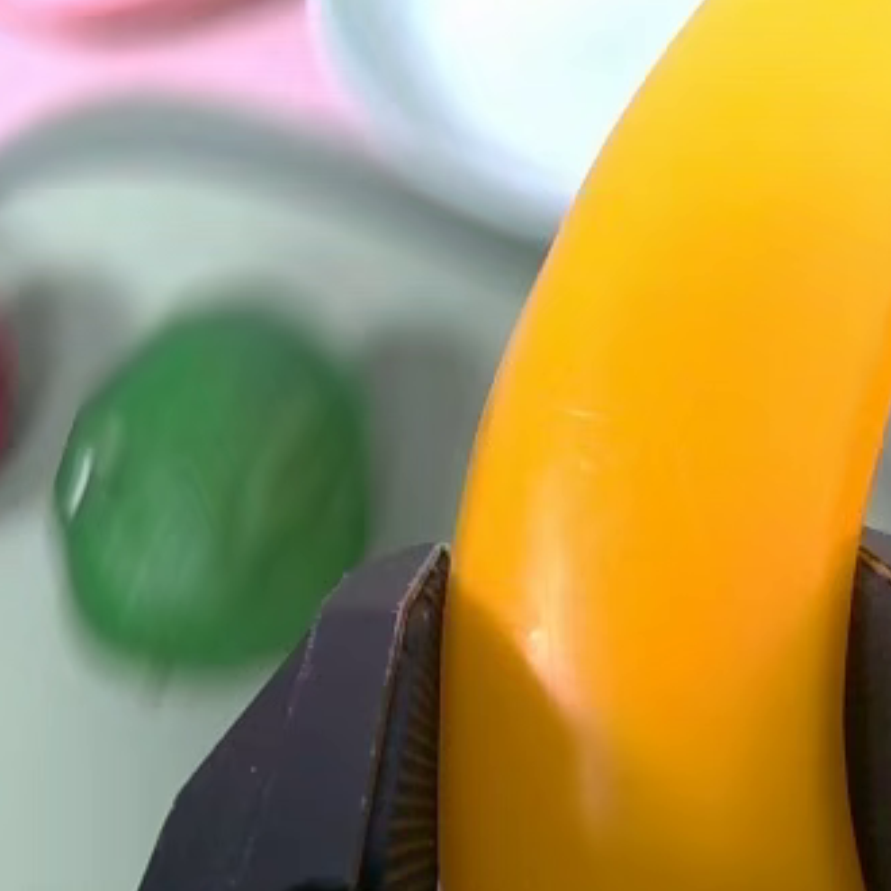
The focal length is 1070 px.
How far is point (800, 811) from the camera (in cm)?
7.8
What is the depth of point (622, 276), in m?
0.09
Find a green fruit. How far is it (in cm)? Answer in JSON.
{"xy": [209, 492], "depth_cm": 17.7}
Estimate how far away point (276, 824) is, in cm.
6.1
